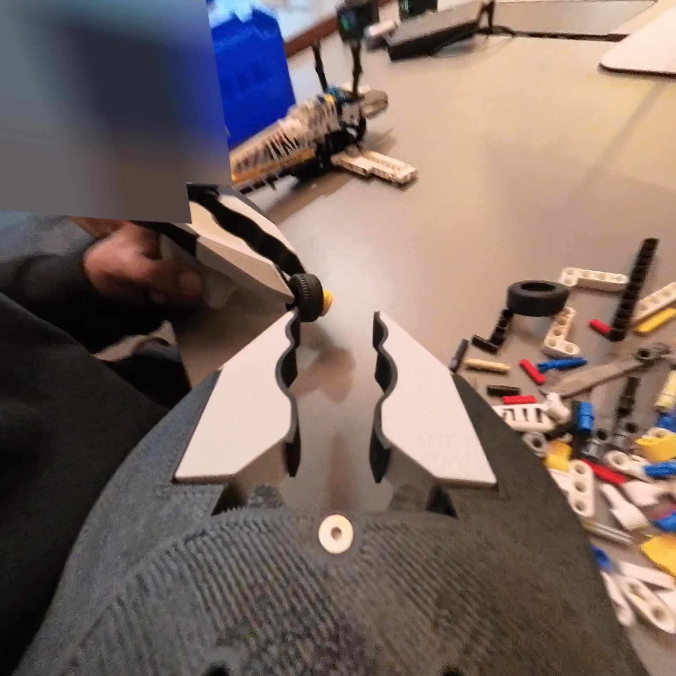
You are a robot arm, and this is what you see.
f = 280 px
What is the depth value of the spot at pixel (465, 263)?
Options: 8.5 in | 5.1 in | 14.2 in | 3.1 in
8.5 in

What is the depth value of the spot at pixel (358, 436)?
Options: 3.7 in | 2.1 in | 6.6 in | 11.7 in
6.6 in

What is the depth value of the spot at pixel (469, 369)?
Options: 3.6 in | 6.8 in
6.8 in

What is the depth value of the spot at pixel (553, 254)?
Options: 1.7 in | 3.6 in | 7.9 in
7.9 in

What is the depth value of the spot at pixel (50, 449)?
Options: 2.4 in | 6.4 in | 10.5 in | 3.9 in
6.4 in

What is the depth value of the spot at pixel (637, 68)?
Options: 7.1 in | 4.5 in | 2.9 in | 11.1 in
11.1 in

